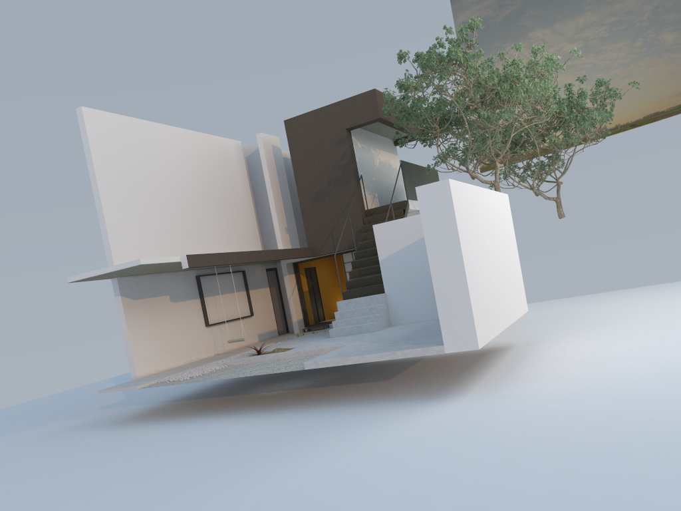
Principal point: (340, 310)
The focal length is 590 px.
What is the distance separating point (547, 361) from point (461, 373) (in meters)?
1.41

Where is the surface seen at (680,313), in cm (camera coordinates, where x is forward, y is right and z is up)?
(1199, 693, -4)

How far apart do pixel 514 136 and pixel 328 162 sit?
7031mm

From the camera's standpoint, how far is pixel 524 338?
41.2 feet

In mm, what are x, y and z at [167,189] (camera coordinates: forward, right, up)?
(14125, -4152, 2911)

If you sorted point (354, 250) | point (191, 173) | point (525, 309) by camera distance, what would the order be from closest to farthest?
1. point (525, 309)
2. point (191, 173)
3. point (354, 250)

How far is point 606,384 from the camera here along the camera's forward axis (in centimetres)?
744

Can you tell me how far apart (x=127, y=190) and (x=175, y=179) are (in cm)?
167

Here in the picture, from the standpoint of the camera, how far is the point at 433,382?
31.7ft

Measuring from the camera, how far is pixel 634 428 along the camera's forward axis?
18.4 feet

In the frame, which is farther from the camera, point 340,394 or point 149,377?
point 149,377

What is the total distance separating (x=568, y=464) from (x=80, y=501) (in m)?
5.24

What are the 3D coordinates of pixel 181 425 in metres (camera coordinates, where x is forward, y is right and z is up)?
(10.06, -2.73, -1.96)

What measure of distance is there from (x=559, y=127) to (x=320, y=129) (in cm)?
812

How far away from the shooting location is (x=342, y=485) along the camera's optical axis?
556 cm

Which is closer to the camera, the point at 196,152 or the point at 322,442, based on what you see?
the point at 322,442

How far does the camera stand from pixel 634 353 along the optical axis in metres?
8.95

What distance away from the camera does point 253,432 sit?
27.9 feet

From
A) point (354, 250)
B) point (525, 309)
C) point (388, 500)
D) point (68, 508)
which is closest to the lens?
point (388, 500)

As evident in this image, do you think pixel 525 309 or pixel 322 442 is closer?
pixel 322 442

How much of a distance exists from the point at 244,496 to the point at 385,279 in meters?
7.77

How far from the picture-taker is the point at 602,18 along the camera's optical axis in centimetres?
2193

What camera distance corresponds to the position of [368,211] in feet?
50.6
